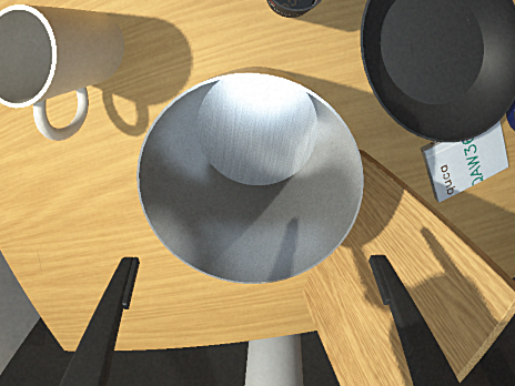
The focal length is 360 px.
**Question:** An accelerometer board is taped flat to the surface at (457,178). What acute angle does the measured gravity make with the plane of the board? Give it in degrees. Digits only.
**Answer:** 90

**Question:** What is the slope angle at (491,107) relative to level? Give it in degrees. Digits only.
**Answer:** 56

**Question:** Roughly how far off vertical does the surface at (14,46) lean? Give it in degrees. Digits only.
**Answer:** 0

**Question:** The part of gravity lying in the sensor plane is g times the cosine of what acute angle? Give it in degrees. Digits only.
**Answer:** 66

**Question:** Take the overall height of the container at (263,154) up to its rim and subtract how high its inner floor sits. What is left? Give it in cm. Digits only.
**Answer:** 13.6

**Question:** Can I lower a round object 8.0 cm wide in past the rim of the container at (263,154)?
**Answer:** yes

